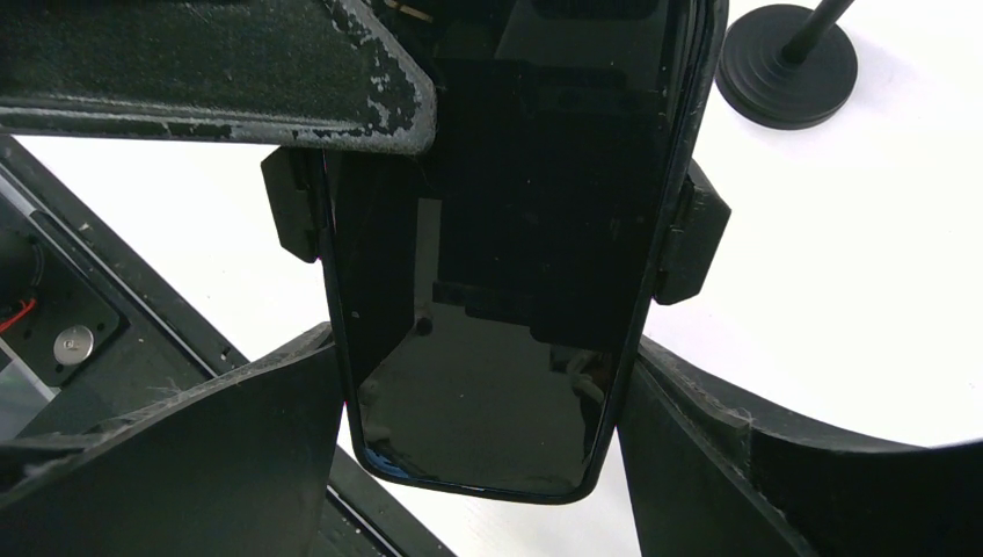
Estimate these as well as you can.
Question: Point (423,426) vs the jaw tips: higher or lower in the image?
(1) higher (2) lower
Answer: 2

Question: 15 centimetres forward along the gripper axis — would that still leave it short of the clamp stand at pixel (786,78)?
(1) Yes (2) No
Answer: 1

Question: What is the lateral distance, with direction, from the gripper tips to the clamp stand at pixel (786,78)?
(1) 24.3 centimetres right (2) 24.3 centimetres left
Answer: 1

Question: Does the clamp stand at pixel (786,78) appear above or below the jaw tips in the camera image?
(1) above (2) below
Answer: 1

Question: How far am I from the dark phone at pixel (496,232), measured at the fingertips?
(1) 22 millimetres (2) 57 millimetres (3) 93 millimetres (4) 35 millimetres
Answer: 2

